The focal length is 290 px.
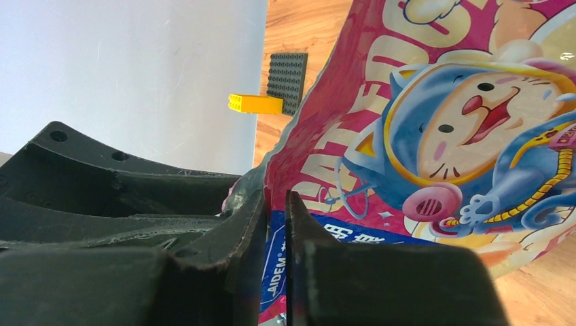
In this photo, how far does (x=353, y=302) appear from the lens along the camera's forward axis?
0.030m

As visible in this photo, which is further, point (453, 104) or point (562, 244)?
point (562, 244)

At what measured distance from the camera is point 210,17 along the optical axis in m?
0.706

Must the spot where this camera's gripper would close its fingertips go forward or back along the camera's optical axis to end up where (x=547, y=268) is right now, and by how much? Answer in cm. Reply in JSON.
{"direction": "forward", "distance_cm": 13.3}

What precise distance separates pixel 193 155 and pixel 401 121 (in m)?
0.701

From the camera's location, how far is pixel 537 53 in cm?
11.4

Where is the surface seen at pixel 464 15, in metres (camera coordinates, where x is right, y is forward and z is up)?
(0.069, 0.111, 0.056)

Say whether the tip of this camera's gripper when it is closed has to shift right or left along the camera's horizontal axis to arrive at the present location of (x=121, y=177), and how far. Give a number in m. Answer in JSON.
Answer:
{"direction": "left", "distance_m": 0.082}

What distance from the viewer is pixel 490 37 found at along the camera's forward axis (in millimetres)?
114

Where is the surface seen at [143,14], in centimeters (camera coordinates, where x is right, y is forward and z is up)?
(-30.9, 63.1, 32.1)

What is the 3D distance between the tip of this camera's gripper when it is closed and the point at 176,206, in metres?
0.063

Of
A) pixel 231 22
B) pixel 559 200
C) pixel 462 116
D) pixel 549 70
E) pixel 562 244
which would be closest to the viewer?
pixel 549 70

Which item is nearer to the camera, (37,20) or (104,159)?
(104,159)

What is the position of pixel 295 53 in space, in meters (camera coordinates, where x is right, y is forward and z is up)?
(0.021, 0.606, 0.224)

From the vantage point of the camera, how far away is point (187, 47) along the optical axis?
2.286 ft

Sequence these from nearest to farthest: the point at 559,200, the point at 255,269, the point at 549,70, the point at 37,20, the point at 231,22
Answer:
the point at 255,269 < the point at 549,70 < the point at 559,200 < the point at 37,20 < the point at 231,22

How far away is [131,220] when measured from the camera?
138 mm

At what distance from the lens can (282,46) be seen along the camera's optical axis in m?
0.652

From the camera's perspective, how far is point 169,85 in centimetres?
69.8

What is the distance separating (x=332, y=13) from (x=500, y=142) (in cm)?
44.8

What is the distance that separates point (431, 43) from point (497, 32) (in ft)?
0.078

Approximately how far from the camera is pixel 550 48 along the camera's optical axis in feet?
0.367

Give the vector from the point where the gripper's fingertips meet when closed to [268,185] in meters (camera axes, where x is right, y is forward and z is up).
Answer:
(-0.001, -0.018, 0.007)

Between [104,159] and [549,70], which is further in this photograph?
[104,159]

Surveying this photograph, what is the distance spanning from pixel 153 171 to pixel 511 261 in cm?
24.7

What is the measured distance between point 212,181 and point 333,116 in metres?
0.073

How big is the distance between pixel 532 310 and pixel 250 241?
14.09 inches
